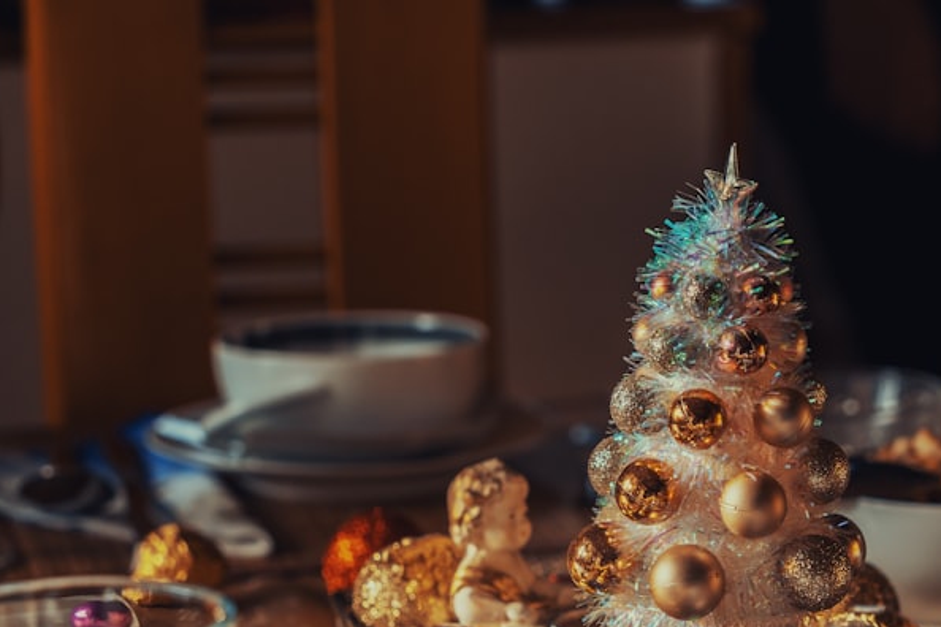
**What does the cherub figurine measure lengthwise?**
0.06 m

**What's the real length of the white bowl located at column 355, row 371, longest dimension?**
0.13 m

**Longest side of the white saucer located at column 350, row 469 — how long?**
0.19 m

